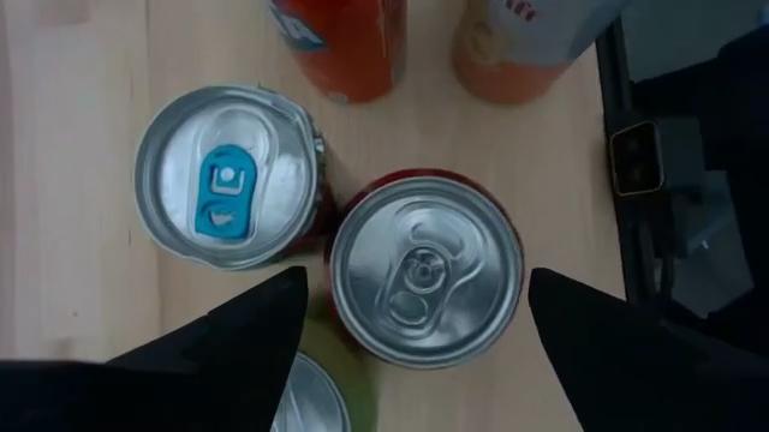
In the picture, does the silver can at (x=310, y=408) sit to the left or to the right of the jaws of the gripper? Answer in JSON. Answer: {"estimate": "left"}
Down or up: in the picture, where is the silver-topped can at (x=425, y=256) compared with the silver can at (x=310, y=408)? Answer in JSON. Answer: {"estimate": "up"}
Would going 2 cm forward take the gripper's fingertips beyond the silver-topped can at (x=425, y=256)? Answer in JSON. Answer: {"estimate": true}
